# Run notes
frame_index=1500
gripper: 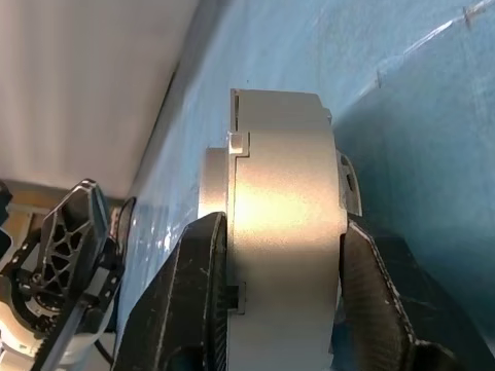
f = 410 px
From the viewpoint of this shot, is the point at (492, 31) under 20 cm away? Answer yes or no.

yes

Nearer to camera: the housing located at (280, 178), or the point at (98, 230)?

housing located at (280, 178)

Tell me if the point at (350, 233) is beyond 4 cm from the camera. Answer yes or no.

yes

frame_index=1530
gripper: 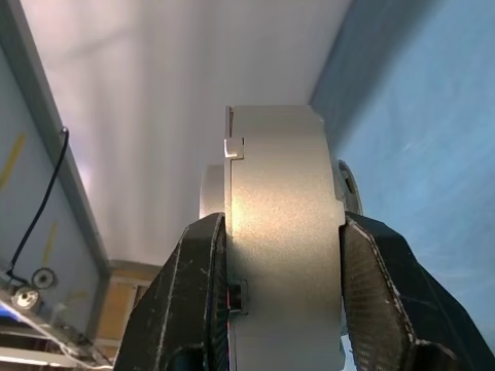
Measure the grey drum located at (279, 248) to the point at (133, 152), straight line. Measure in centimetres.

86.7

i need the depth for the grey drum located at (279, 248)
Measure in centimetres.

8.7

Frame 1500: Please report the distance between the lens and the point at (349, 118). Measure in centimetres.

15.5

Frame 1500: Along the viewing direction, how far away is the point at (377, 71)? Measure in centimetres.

14.2

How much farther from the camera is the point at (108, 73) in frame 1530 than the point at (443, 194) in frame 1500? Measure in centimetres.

62.3

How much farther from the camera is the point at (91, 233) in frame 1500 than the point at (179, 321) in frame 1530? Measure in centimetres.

15.8

